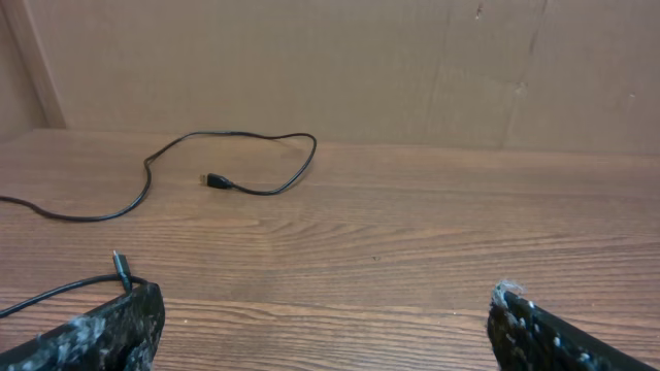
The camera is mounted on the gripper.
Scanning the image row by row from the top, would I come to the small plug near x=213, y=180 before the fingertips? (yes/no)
yes

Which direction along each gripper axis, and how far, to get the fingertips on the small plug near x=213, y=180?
left 16.2 centimetres / down 12.4 centimetres / forward 34.7 centimetres

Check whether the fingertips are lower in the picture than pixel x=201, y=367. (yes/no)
no

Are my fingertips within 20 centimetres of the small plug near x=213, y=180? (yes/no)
no

